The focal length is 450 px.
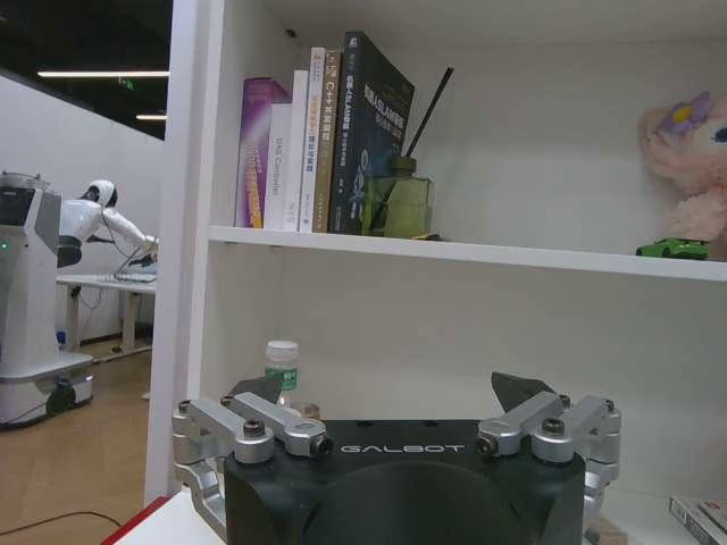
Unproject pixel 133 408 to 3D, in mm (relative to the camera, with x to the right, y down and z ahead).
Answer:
(-1401, 800, 2712)

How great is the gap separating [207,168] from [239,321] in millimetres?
222

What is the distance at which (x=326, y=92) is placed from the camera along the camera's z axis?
22.38 inches

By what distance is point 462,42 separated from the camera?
2.288ft

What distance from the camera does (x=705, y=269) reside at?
433 mm

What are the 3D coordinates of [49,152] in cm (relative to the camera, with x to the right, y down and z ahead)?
(-254.2, -100.9, 360.5)

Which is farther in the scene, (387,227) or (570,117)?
(570,117)

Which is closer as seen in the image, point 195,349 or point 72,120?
point 195,349

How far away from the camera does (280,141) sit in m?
0.592

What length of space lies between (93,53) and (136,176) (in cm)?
321.0

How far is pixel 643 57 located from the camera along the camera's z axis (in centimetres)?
64.9

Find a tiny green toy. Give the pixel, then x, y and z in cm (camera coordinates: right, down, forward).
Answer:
(670, 249), at (32.5, -3.0, 46.8)

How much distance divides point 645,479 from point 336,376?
49.9cm

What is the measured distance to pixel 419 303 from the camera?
735 millimetres

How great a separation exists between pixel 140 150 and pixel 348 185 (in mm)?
4666

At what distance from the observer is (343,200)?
1.861ft

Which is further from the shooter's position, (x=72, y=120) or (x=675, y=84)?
(x=72, y=120)

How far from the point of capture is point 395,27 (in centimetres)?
67.5
